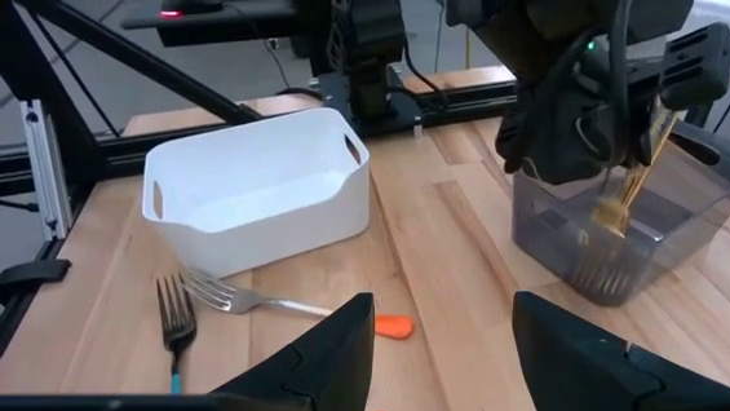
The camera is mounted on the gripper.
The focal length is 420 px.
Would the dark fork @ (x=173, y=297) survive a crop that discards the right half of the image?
yes
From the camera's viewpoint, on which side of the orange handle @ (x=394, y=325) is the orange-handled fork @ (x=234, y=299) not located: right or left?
right
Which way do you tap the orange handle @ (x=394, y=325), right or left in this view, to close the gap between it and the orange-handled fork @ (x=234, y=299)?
left
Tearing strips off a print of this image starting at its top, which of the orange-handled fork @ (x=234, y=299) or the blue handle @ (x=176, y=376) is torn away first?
the orange-handled fork
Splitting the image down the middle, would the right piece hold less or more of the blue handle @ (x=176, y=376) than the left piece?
less
